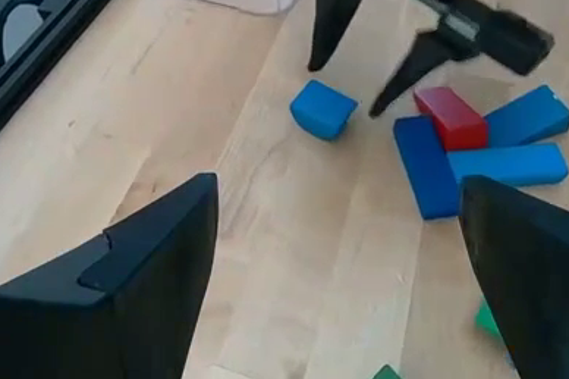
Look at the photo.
**Question:** Which way is the red block from the fingertips, left or right, and how far in m?
**Answer:** right: 0.099 m

**Question:** What's the forward offset of the red block from the fingertips along the tool axis in m?
**Answer:** 0.202 m

